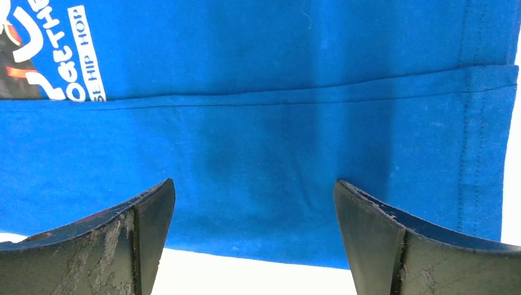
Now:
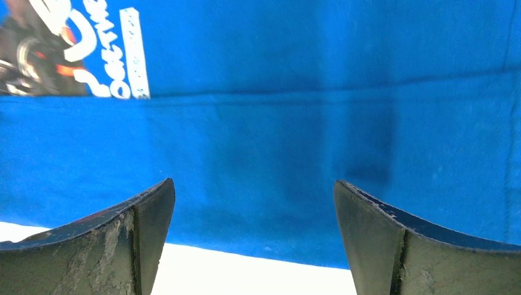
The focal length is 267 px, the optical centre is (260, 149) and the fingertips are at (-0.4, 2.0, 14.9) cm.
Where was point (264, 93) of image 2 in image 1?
[222, 94]
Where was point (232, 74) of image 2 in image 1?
[189, 75]
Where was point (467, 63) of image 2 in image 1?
[422, 60]
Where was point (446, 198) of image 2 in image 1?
[403, 196]
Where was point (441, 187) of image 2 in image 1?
[398, 186]
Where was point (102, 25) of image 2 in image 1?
[49, 23]
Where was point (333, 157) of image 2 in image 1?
[295, 158]
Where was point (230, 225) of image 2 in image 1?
[197, 227]
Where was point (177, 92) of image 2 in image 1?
[135, 94]
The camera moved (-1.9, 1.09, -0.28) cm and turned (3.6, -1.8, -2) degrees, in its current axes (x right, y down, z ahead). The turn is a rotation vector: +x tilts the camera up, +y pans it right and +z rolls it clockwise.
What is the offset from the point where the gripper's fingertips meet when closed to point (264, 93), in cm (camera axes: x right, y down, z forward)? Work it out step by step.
Match in image 1: (222, 94)
Lens distortion: small
Corrected for the turn = (222, 94) rotated by (-3.6, 1.8, 2) degrees = (233, 110)
Shift in x = 233 - 264 = -31 px
Pixels from centre = 233 - 260 = -27 px
Depth = (focal length * move right - pixels from centre * move ahead) / shift = (267 * (-1.9) - (-27) * (-0.28)) / (-31) = (-507.3 - 7.56) / (-31) = -514.86 / (-31) = 16.6 cm
Right of the camera = (x - centre x) * depth / focal length = (264 - 260) * 16.6 / 267 = 0.2 cm
Down from the camera = (y - centre y) * depth / focal length = (93 - 149) * 16.6 / 267 = -3.5 cm
From the fingertips = (right, down, depth) - fingertips = (0.2, -3.5, 16.6) - (-0.4, 2.0, 14.9) = (0.6, -5.5, 1.7) cm
Between the fingers? no
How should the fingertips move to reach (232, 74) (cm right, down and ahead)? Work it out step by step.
Match in image 1: (189, 75)
Lens distortion: small
Corrected for the turn = (189, 75) rotated by (-3.6, 1.8, 2) degrees = (201, 91)
Shift in x = 201 - 232 = -31 px
Pixels from centre = 201 - 260 = -59 px
Depth = (focal length * move right - pixels from centre * move ahead) / shift = (267 * (-1.9) - (-59) * (-0.28)) / (-31) = (-507.3 - 16.52) / (-31) = -523.82 / (-31) = 16.9 cm
Right of the camera = (x - centre x) * depth / focal length = (232 - 260) * 16.9 / 267 = -1.8 cm
Down from the camera = (y - centre y) * depth / focal length = (74 - 149) * 16.9 / 267 = -4.7 cm
From the fingertips = (right, down, depth) - fingertips = (-1.8, -4.7, 16.9) - (-0.4, 2.0, 14.9) = (-1.4, -6.7, 2.0) cm
Between the fingers? no
